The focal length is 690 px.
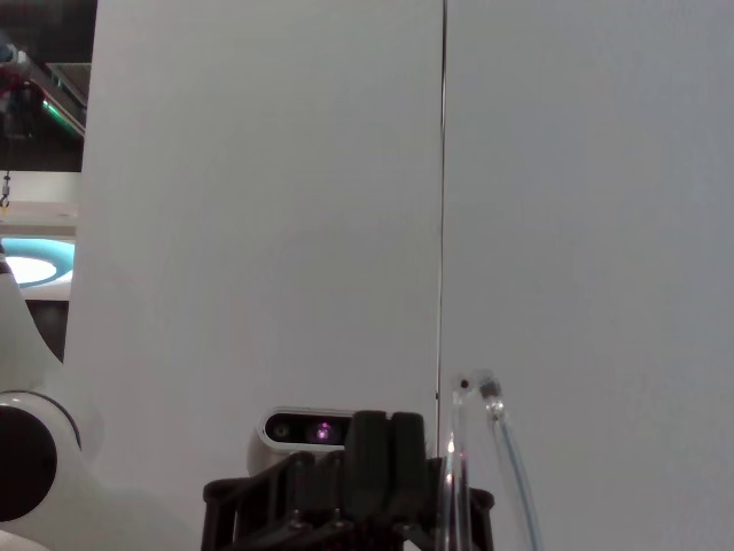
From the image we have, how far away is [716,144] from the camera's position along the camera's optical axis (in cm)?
74.0

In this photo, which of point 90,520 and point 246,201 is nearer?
point 90,520

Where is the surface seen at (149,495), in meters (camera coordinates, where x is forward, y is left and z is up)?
(0.723, 0.232, -0.225)

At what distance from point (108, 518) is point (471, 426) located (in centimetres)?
41.8

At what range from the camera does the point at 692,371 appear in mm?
732

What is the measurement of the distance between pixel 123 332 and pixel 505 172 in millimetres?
452

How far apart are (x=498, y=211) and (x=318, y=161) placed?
20.8 centimetres

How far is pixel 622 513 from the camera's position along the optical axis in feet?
2.37

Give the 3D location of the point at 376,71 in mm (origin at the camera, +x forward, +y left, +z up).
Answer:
(784, -2, 231)

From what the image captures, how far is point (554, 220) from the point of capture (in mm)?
757

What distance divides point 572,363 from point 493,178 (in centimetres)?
21.7

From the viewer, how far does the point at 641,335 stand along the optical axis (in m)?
0.74

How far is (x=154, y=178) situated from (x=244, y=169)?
0.10m

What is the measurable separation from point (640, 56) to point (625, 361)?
1.081 ft

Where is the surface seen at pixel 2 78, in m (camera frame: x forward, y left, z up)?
(4.083, 2.167, 1.158)

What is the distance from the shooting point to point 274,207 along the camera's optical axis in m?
0.77

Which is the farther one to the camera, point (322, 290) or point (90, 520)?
point (322, 290)

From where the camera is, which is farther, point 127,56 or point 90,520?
point 127,56

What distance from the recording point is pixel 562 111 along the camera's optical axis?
766mm

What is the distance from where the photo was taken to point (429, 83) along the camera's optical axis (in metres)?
0.78

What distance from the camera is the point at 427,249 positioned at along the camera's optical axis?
761 millimetres
